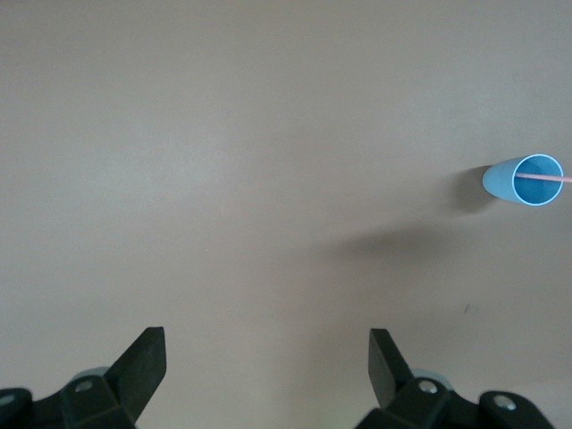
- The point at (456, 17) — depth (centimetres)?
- 58.7 cm.
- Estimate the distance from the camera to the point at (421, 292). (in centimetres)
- 64.7 cm.
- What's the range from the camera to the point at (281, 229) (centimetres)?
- 63.1 cm.
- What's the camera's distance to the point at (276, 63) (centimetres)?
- 59.5 cm.
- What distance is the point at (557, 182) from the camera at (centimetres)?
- 53.7 cm.
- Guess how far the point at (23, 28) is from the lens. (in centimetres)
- 58.5 cm.
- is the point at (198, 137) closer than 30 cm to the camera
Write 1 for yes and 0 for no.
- 0
